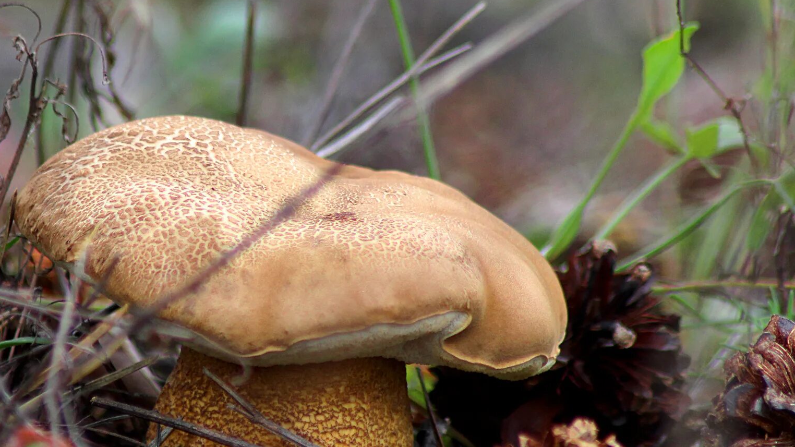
What's the biggest dimension of the mushroom cap @ (304, 257) in centimetres? Leave out the unit.
Answer: 10.1
